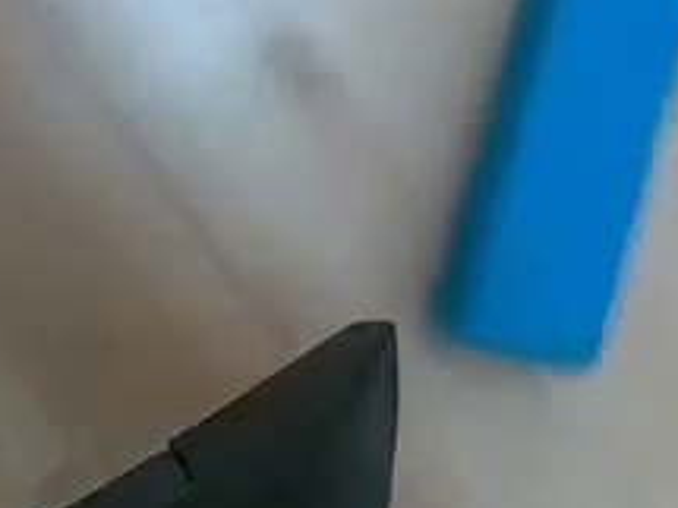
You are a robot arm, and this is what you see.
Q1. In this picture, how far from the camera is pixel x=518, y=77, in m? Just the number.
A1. 0.159

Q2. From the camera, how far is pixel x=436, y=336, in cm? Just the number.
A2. 16.1

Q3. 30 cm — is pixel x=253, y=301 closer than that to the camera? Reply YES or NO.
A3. YES.

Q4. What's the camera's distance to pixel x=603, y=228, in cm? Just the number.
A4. 16.0

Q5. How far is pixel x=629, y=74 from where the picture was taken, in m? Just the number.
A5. 0.160

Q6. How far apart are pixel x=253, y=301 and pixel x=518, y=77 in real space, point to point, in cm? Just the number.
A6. 5.4

